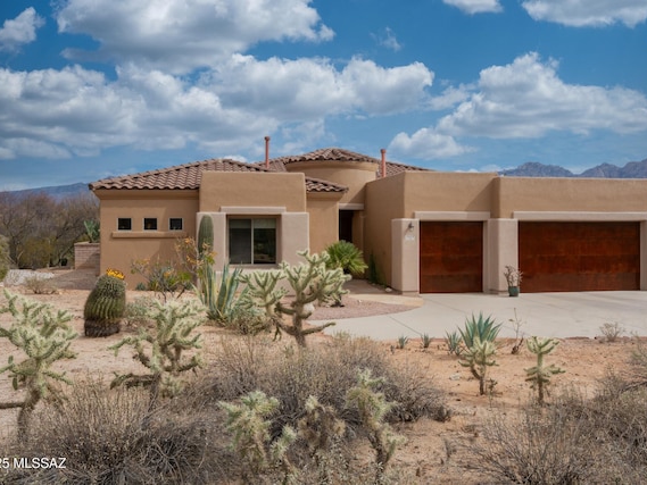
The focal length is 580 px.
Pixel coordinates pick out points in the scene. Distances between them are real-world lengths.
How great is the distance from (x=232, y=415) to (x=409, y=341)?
7.20 m

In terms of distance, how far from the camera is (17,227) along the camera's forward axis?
36161 millimetres

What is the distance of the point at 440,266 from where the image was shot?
20627 mm

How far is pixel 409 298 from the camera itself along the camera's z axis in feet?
62.6

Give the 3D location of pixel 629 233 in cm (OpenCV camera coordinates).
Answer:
(1159, -34, 2174)

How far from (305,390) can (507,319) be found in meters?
9.66

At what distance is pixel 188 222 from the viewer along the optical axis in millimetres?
20495

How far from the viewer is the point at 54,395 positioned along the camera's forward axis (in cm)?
554

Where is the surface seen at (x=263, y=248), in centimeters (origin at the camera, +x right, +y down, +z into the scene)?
(-210, 20, 2016)

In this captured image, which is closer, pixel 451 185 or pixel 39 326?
pixel 39 326

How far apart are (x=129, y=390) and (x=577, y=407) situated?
4644 mm

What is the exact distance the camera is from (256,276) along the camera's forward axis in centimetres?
785

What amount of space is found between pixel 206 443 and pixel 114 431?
76 centimetres

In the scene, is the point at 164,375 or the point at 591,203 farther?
the point at 591,203

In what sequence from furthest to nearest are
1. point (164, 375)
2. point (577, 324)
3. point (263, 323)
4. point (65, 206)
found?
point (65, 206) → point (577, 324) → point (263, 323) → point (164, 375)

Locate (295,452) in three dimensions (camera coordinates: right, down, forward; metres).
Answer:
(-0.26, 1.90, 5.23)

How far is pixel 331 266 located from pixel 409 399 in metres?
13.8

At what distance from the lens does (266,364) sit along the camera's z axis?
6741 mm

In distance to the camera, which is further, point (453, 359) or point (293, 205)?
point (293, 205)

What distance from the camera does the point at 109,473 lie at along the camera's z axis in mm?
4619

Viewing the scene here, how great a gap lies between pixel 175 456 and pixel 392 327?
338 inches

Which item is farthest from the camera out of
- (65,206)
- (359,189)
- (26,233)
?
(65,206)

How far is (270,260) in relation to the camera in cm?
2015
